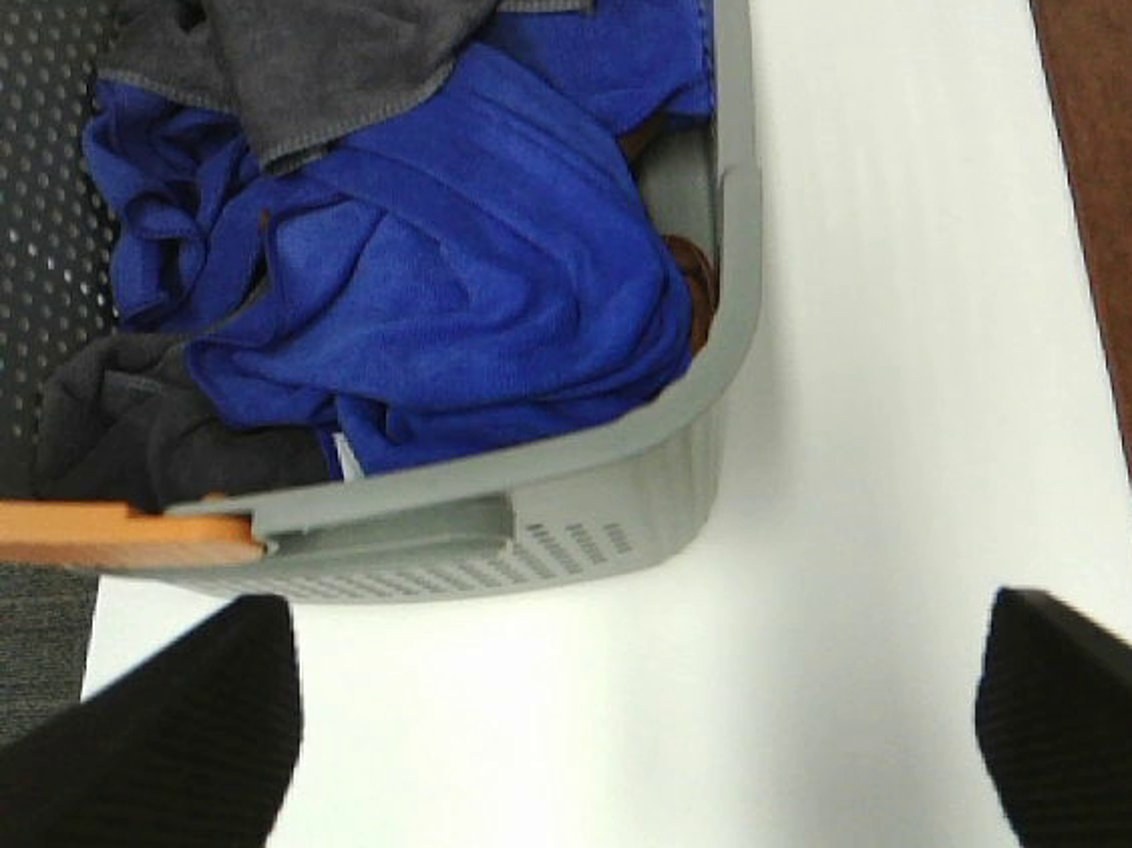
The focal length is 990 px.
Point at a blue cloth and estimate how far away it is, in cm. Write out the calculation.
Pixel: (475, 294)
Edges: (117, 289), (656, 234)
Size in the image = √((656 - 117)² + (289 - 234)²) = 542 px
Physical size ≈ 21.8 cm
Depth = focal length × physical size / size in the image = 990 × 21.8 / 542 = 39.8 cm
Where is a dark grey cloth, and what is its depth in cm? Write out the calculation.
Pixel: (131, 431)
Edges: (42, 410), (320, 442)
Size in the image = √((320 - 42)² + (442 - 410)²) = 280 px
Physical size ≈ 9.6 cm
Depth = focal length × physical size / size in the image = 990 × 9.6 / 280 = 33.9 cm
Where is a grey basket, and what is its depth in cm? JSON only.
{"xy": [606, 501], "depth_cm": 26.7}
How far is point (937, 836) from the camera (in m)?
0.364
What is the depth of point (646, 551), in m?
0.368
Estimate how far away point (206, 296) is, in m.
0.410
